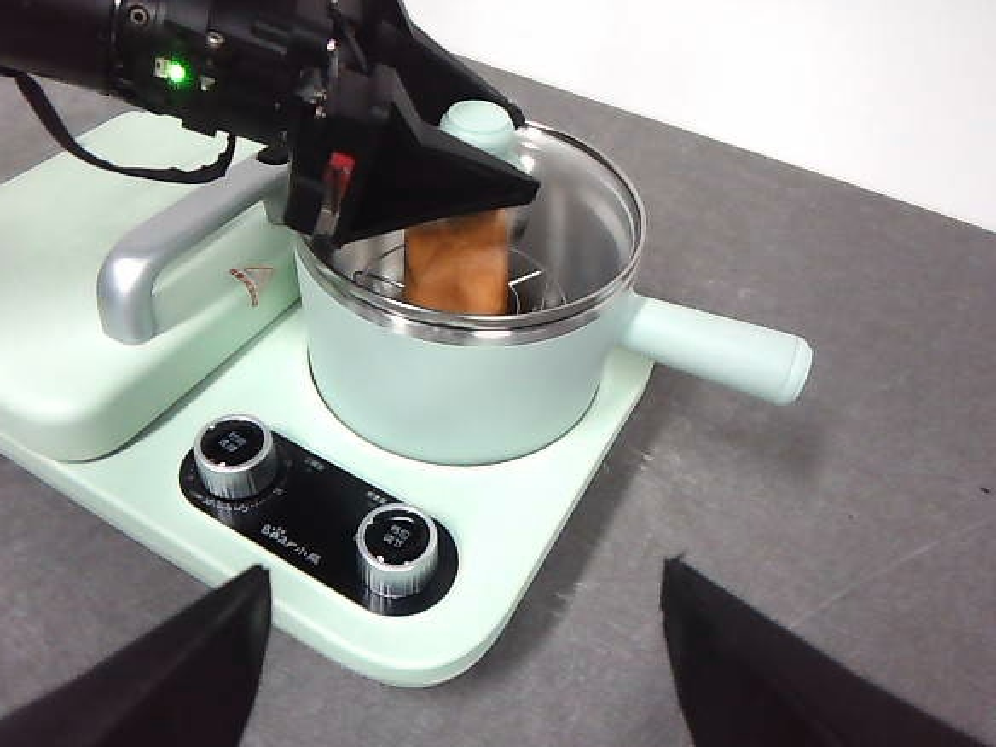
Q: Tell me the distance from the viewpoint to the pot @ column 440, row 387. A rough figure will do.
A: 0.32 m
Q: In the left-right direction, how far is the pot @ column 440, row 387 from the fingers? A rough figure will do.
A: 0.01 m to the left
